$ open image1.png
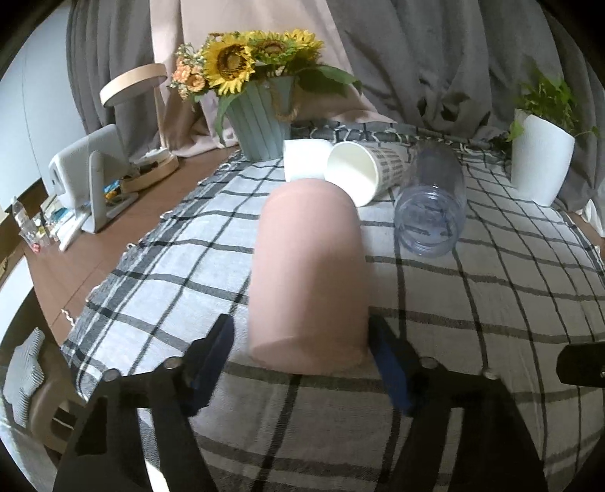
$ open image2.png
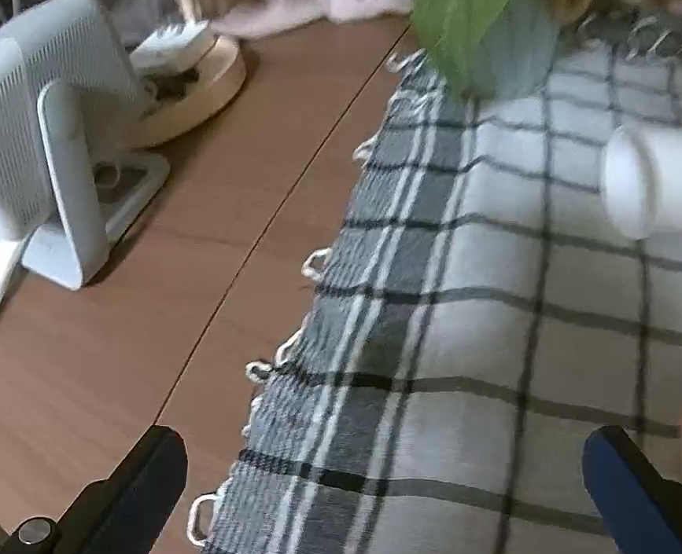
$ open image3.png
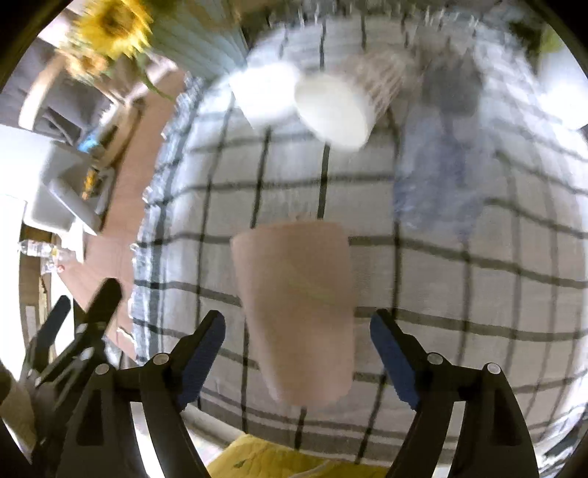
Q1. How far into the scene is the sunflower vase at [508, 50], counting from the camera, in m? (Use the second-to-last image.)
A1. Approximately 0.321 m

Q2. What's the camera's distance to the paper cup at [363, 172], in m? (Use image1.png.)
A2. Approximately 0.222 m

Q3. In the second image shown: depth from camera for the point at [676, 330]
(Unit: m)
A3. Approximately 0.214 m

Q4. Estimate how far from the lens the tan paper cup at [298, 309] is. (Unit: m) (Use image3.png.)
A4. Approximately 0.110 m

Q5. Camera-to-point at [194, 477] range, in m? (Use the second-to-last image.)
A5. Approximately 0.231 m

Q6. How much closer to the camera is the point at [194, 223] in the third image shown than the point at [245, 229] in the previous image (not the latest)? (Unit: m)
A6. 0.113 m

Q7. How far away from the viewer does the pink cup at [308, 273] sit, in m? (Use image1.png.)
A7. Approximately 0.107 m

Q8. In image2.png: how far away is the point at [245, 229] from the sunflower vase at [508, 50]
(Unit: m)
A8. Approximately 0.235 m

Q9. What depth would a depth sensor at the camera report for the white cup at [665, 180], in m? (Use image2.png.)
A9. Approximately 0.214 m

